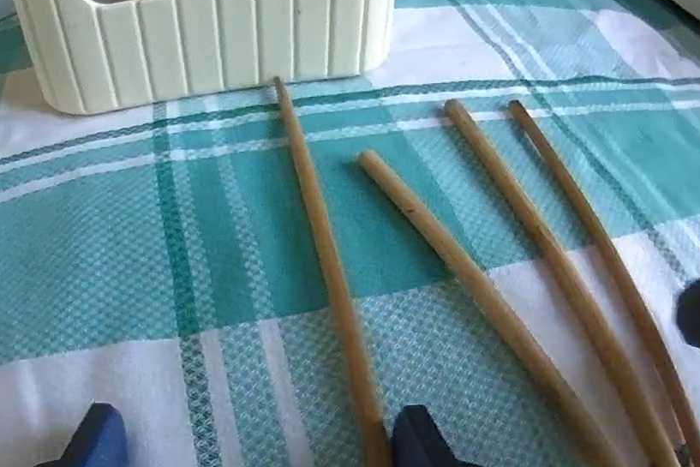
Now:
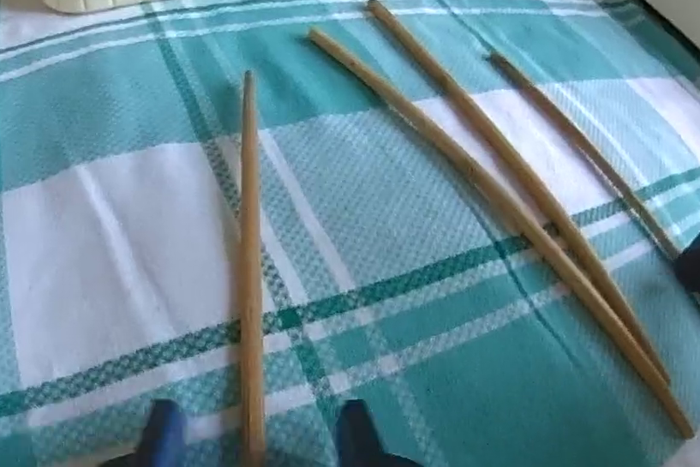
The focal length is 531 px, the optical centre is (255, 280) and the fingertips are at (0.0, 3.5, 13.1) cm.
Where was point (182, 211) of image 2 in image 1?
[135, 451]
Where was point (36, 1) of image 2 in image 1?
[36, 95]
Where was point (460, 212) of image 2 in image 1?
[529, 462]
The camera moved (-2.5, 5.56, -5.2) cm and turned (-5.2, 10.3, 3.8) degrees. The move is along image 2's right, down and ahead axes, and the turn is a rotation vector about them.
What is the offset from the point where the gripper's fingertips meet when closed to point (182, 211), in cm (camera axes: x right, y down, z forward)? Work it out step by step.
In image 1: (135, 451)
Lens distortion: small
Corrected for the turn = (135, 451) rotated by (5.2, -10.3, -3.8) degrees = (45, 418)
Disparity in y = 418 - 211 = 207 px
Pixels from centre = 418 - 280 = 138 px
Depth = (focal length × move down - pixels from centre × move ahead) / disparity = (531 × 5.56 - 138 × (-5.2)) / 207 = (2952.36 - (-717.6)) / 207 = 3669.96 / 207 = 17.7 cm
Right of the camera = (x - centre x) × depth / focal length = (182 - 255) × 17.7 / 531 = -2.4 cm
Down from the camera = (y - centre y) × depth / focal length = (211 - 280) × 17.7 / 531 = -2.3 cm
Offset = (right, down, depth) - fingertips = (-2.4, -2.3, 17.7) - (0.0, 3.5, 13.1) = (-2.4, -5.8, 4.6) cm
Between the fingers? no
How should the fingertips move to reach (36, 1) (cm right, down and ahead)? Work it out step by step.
In image 1: (36, 95)
Lens distortion: too large to triangulate
Estimated depth ≈ 24.4 cm
Right of the camera ≈ -12.0 cm
Down from the camera ≈ -15.3 cm
Offset = (right, down, depth) - fingertips = (-12.0, -15.3, 24.4) - (0.0, 3.5, 13.1) = (-12.0, -18.8, 11.3) cm
Between the fingers? no
